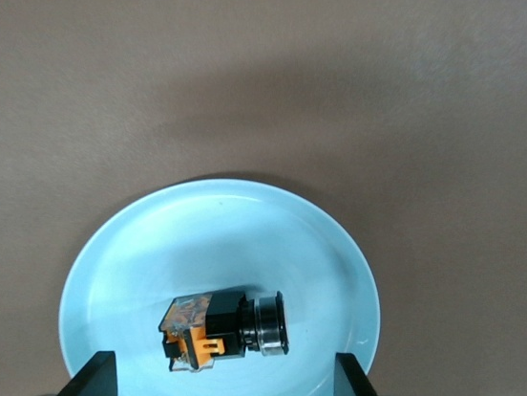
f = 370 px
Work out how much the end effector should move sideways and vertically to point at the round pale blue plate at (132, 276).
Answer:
left by 58 mm and up by 32 mm
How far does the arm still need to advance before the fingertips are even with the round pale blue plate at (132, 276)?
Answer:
55 mm
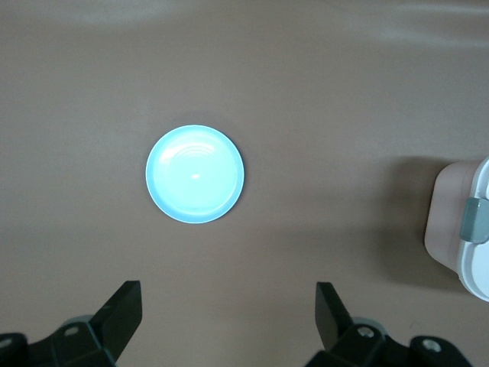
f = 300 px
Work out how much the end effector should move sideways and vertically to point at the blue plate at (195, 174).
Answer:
left by 90 mm and up by 50 mm
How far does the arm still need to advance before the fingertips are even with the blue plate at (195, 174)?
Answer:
411 mm
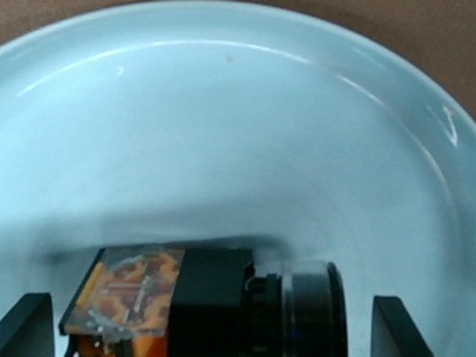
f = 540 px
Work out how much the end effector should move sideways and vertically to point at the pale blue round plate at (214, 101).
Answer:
right by 2 mm and up by 69 mm
